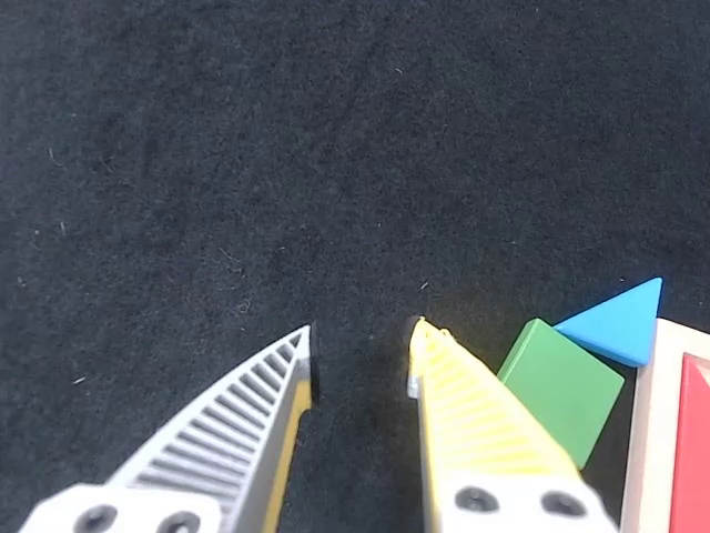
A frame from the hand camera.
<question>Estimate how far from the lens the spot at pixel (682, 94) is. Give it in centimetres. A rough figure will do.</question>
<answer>22cm</answer>
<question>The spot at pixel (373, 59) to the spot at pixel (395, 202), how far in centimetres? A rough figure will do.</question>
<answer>6cm</answer>
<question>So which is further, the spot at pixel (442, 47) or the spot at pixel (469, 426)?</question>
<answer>the spot at pixel (442, 47)</answer>
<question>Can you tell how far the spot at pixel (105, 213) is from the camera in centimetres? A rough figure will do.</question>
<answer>17cm</answer>
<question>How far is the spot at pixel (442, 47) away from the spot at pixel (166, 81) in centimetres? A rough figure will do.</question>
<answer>11cm</answer>
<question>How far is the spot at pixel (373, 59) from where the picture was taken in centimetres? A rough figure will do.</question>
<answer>21cm</answer>
